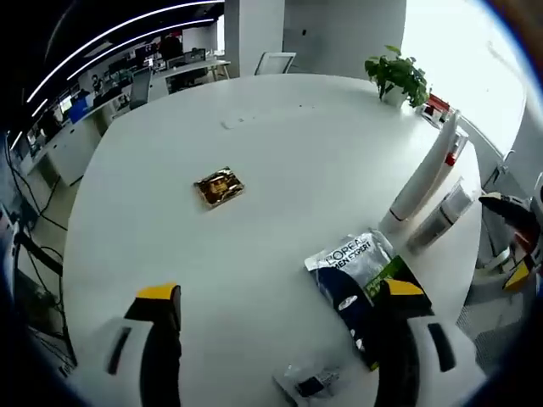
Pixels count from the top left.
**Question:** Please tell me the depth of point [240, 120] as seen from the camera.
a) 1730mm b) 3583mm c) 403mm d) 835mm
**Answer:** c)

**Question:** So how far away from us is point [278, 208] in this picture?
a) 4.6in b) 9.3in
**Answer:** b)

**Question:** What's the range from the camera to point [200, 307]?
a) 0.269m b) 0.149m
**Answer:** b)

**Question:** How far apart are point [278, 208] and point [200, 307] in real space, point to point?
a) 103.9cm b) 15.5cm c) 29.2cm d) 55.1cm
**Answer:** b)

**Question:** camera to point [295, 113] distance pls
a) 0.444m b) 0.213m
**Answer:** a)

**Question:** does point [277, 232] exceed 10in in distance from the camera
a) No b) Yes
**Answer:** a)

